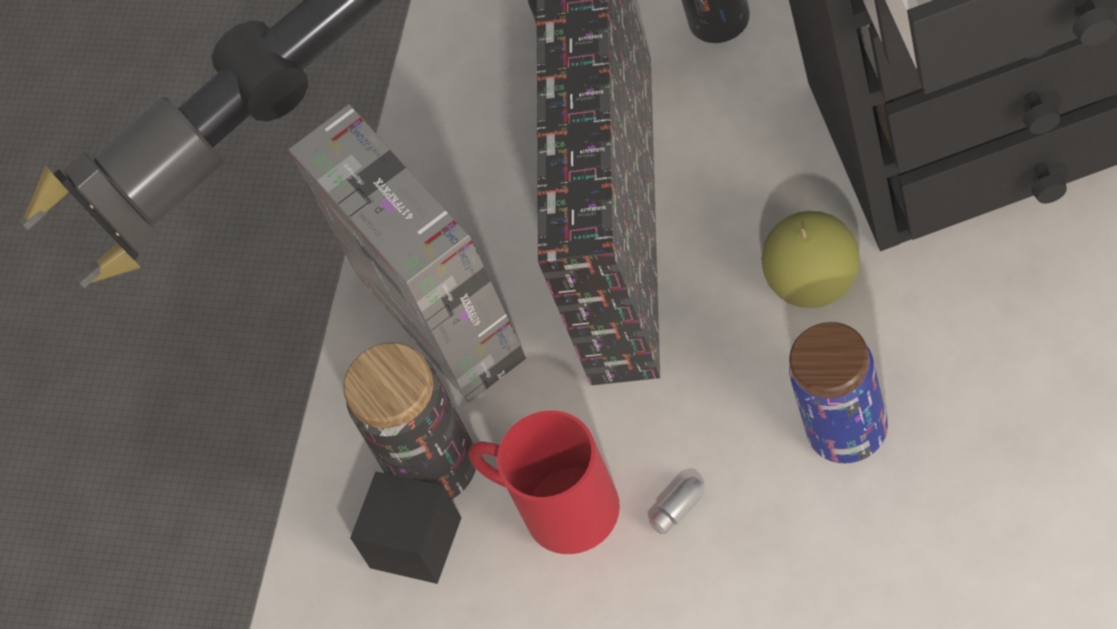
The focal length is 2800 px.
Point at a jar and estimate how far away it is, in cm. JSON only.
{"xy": [838, 393], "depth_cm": 206.1}
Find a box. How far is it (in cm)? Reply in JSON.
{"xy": [598, 184], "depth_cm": 209.2}
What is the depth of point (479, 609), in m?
2.17
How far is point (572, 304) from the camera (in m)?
2.13
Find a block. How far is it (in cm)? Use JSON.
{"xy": [406, 527], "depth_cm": 214.9}
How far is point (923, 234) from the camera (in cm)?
222.1
